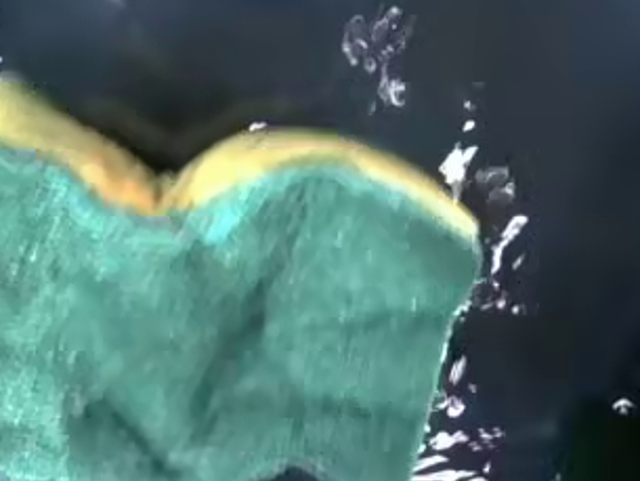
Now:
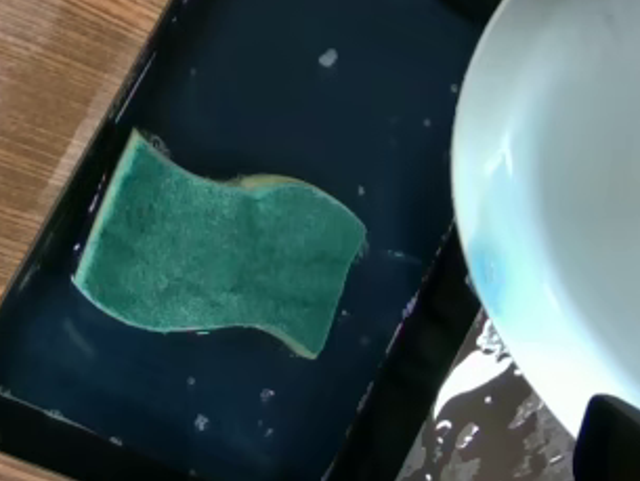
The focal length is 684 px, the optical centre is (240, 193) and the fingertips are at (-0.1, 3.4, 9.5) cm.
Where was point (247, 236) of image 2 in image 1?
[207, 309]
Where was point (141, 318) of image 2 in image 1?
[42, 470]
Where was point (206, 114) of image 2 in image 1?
out of view
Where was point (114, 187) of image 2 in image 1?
out of view
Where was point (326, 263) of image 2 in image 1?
[391, 330]
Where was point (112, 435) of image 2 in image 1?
out of view
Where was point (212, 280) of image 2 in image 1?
[154, 404]
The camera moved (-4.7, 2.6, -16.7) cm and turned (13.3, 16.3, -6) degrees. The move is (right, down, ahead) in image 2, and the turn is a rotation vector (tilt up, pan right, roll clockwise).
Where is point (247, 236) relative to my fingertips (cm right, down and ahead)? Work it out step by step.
Match in image 1: (207, 309)
Lens distortion: small
Without the rotation = (207, 309) rotated by (-13.3, -16.3, 6) degrees = (-30, 480)
Parallax in x = -30 - 247 = -277 px
Pixels from centre = -30 - 240 = -270 px
Depth = (focal length × move right - pixels from centre × move ahead) / parallax = (684 × (-4.7) - (-270) × (-16.7)) / (-277) = (-3214.8 - 4509) / (-277) = -7723.8 / (-277) = 27.9 cm
Right of the camera = (x - centre x) × depth / focal length = (247 - 240) × 27.9 / 684 = 0.3 cm
Down from the camera = (y - centre y) × depth / focal length = (236 - 193) × 27.9 / 684 = 1.8 cm
From the fingertips = (right, down, depth) - fingertips = (0.3, 1.8, 27.9) - (-0.1, 3.4, 9.5) = (0.4, -1.6, 18.4) cm
Between the fingers? no
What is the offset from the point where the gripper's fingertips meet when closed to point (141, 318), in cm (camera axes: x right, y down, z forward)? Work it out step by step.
Match in image 1: (42, 470)
Lens distortion: small
Without the rotation = (42, 470) rotated by (-13.3, -16.3, 6) degrees = (-296, 702)
Parallax in x = -296 - 141 = -437 px
Pixels from centre = -296 - 240 = -536 px
Depth = (focal length × move right - pixels from centre × move ahead) / parallax = (684 × (-4.7) - (-536) × (-16.7)) / (-437) = (-3214.8 - 8951.2) / (-437) = -12166 / (-437) = 27.8 cm
Right of the camera = (x - centre x) × depth / focal length = (141 - 240) × 27.8 / 684 = -4.0 cm
Down from the camera = (y - centre y) × depth / focal length = (318 - 193) × 27.8 / 684 = 5.1 cm
From the fingertips = (right, down, depth) - fingertips = (-4.0, 5.1, 27.8) - (-0.1, 3.4, 9.5) = (-3.9, 1.7, 18.3) cm
Between the fingers? no
